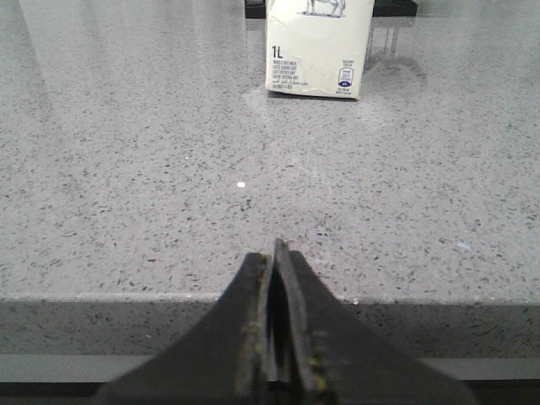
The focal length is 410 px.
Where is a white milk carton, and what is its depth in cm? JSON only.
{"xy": [316, 51], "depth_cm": 30.1}
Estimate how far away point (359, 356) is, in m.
0.063
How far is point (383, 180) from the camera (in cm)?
23.0
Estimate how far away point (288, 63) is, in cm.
30.9
